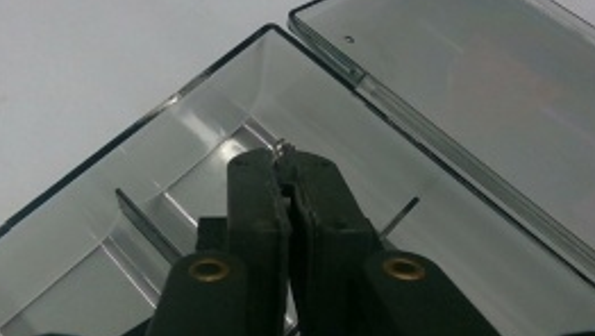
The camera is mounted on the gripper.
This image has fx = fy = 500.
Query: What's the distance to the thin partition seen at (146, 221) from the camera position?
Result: Approximately 5.7 in.
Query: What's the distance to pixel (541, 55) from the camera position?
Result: Approximately 8.1 in.
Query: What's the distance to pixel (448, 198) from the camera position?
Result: Approximately 6.5 in.
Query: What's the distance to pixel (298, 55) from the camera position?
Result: Approximately 5.5 in.
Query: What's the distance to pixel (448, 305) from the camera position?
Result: Approximately 2.6 in.
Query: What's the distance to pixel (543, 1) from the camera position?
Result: Approximately 8.5 in.
